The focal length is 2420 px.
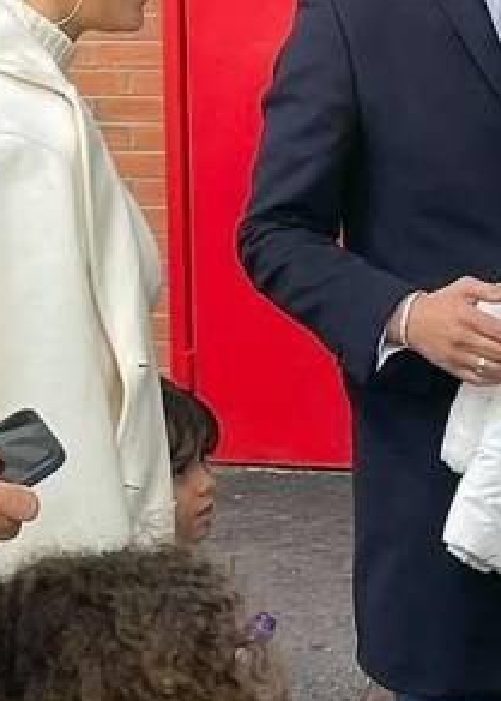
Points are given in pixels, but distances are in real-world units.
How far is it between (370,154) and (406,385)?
35cm

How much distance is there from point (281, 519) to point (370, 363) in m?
3.77

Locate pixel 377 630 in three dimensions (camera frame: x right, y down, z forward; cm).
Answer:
(19, 43, 371)

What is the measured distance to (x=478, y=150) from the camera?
356cm

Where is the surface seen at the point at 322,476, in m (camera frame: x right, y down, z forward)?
(0.23, 0.40, 7.61)

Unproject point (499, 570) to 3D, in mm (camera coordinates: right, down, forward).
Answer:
(358, 315, 3483)

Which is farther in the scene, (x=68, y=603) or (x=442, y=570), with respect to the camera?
(x=442, y=570)

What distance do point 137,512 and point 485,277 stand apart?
29.4 inches

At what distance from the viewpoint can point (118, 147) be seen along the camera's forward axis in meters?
7.59

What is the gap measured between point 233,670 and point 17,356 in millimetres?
704

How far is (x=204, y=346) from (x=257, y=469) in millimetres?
436

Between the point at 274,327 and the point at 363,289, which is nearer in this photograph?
the point at 363,289

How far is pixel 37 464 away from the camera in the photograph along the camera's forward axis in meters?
2.31

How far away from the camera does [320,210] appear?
362 centimetres

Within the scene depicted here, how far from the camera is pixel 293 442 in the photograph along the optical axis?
25.0ft

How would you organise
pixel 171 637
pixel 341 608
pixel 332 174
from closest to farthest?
pixel 171 637 → pixel 332 174 → pixel 341 608

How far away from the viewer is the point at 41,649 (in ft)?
8.04

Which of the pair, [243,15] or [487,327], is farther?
[243,15]

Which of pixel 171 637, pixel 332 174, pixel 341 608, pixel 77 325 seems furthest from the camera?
pixel 341 608

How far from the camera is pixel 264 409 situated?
7.61 meters

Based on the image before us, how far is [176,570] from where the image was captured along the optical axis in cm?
255

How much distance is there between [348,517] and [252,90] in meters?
1.34

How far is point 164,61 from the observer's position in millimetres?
7502
